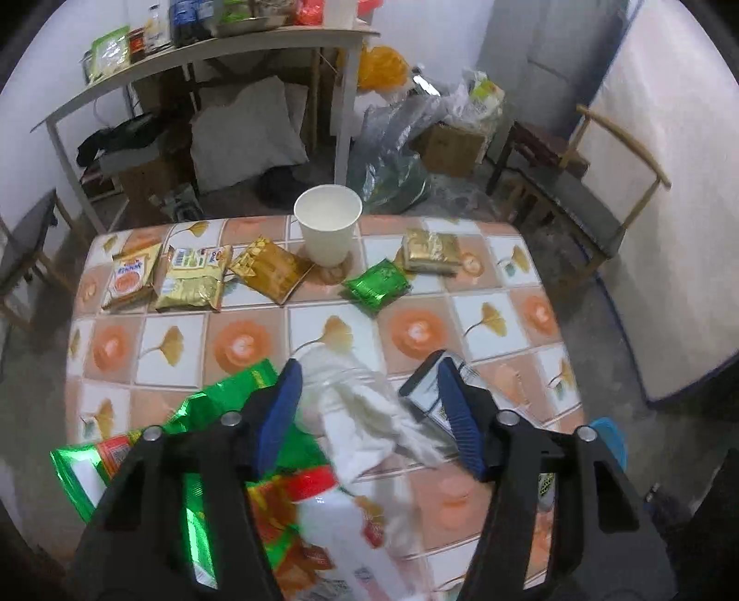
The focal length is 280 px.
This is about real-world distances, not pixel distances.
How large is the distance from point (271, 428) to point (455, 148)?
1.452 metres

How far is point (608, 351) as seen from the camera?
89.9 cm

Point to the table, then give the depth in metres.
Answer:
(240, 345), 0.282 metres

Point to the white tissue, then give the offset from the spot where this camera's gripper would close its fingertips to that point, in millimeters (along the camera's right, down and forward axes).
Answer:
(365,416), offset (-4, 70, 98)

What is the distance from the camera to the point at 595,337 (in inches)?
36.60

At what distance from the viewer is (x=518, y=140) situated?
1007mm

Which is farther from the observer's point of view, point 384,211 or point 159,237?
point 384,211

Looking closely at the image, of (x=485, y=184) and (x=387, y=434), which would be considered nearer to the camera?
(x=387, y=434)

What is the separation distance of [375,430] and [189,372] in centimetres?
20.5

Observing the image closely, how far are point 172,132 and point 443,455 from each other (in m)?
1.256

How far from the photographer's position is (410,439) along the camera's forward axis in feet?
0.797

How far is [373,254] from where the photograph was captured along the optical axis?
1.222ft

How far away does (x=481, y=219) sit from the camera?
3.960 ft

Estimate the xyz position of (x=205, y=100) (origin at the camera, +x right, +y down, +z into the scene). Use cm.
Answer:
(-73.5, -86.6, 87.8)

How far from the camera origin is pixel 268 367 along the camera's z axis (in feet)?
0.730

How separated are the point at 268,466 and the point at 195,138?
1217 mm

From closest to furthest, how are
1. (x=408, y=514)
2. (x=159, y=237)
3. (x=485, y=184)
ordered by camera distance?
(x=408, y=514), (x=159, y=237), (x=485, y=184)

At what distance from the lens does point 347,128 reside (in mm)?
678

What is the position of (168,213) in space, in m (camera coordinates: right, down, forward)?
(-0.760, -0.305, 0.834)
